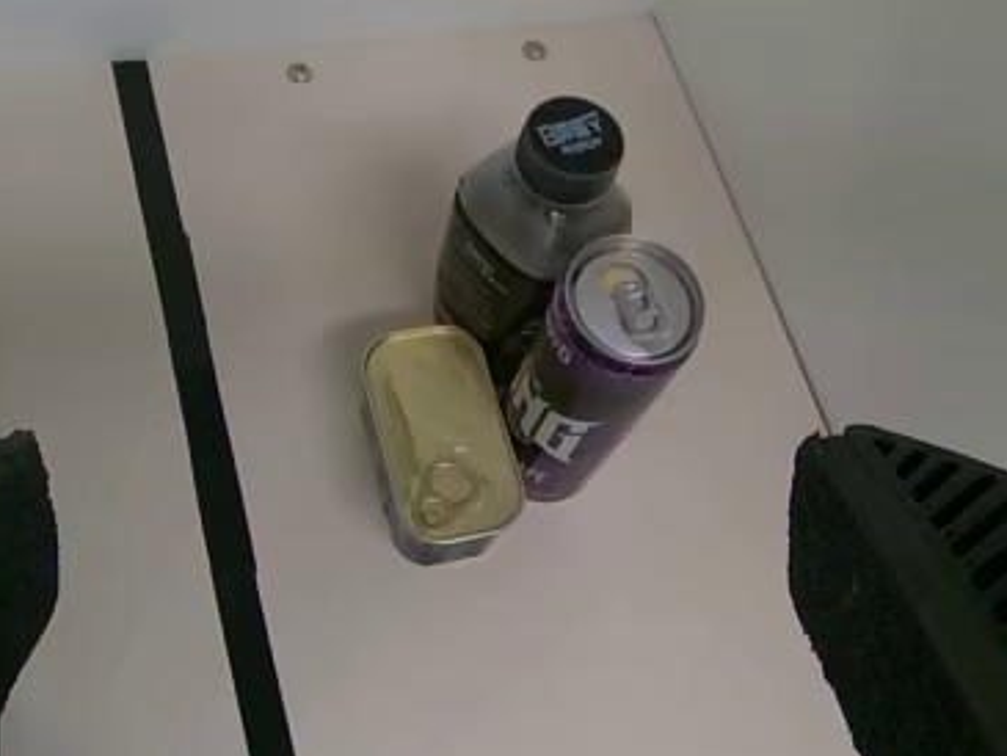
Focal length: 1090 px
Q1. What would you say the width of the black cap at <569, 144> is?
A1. around 3.8 centimetres

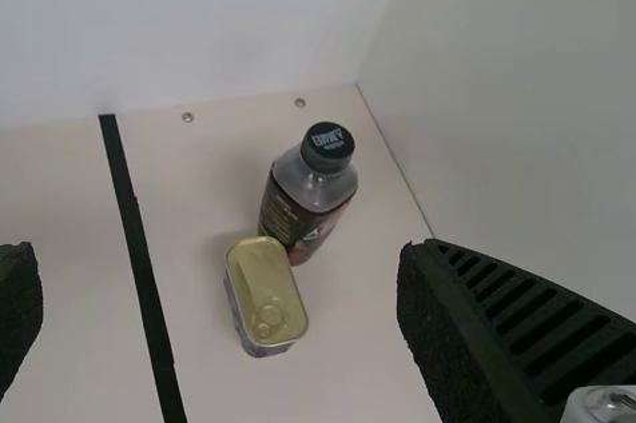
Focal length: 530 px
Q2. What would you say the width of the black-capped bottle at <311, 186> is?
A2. around 6.9 centimetres

